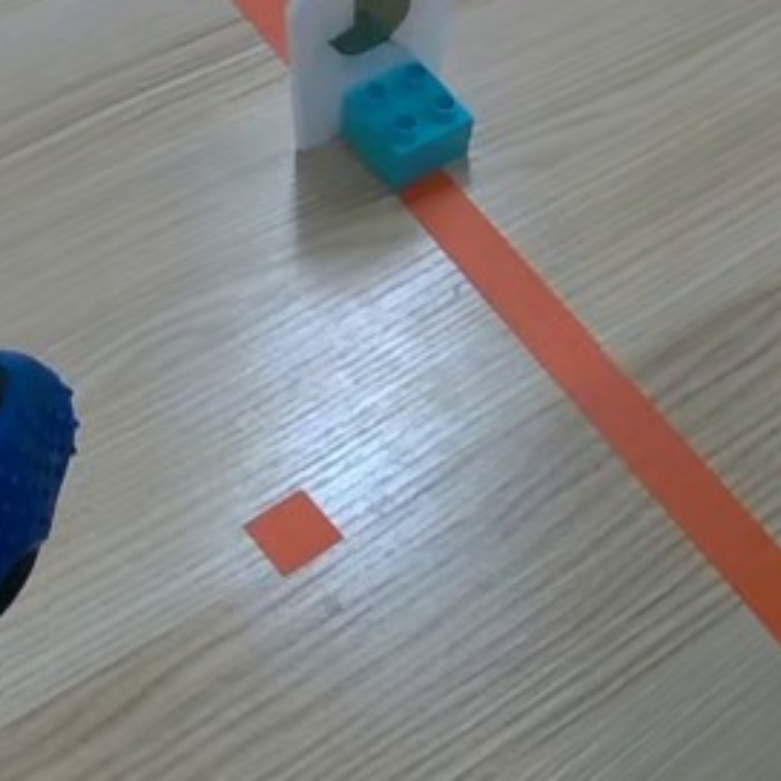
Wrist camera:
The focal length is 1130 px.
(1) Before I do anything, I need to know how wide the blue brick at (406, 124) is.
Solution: 0.036 meters or so.
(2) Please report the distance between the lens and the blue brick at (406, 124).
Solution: That's 0.362 meters.
